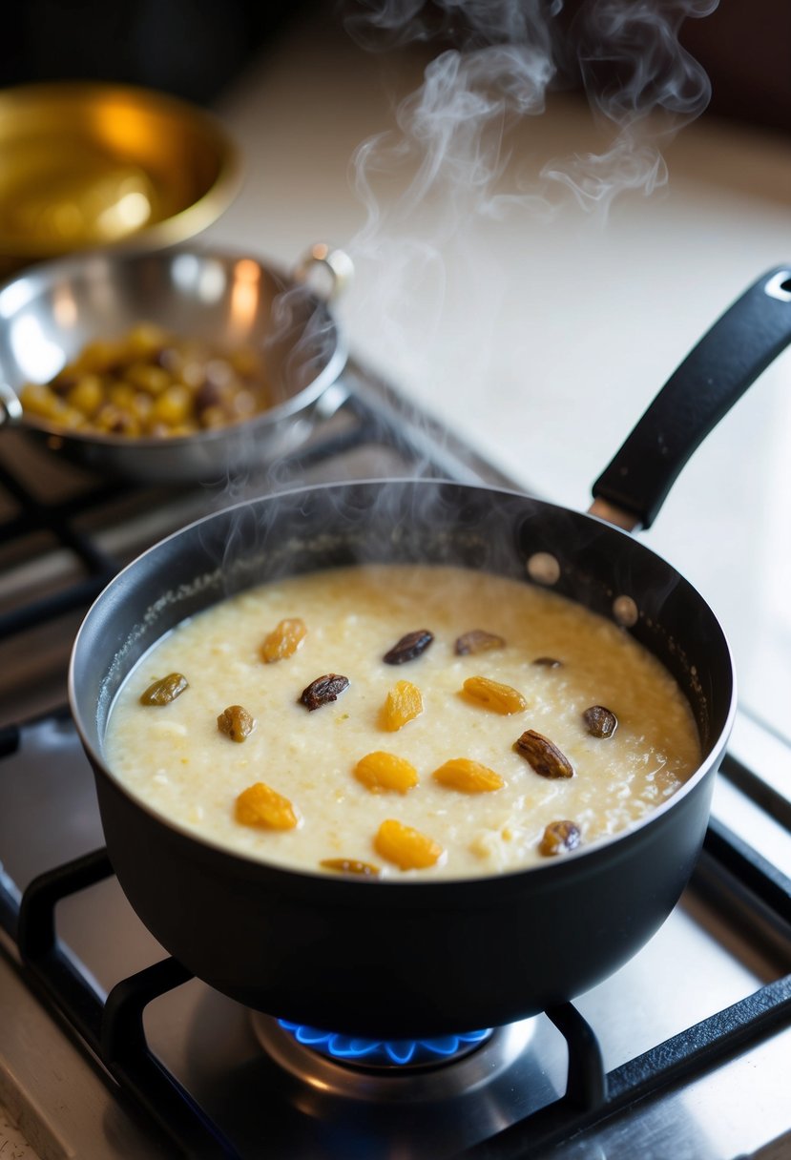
### What's the distance between the stove burner seen at (392, 1065) and the golden raisin seen at (468, 776)?
(A) 15.0 cm
(B) 7.5 cm
B

### To grasp the golden raisin seen at (468, 776), what opening width is needed?
0.9 cm

### The golden raisin seen at (468, 776): how long?
1.8 cm

### Let me know the depth of the stove burner seen at (392, 1065).
(A) 86.2 cm
(B) 48.7 cm
B

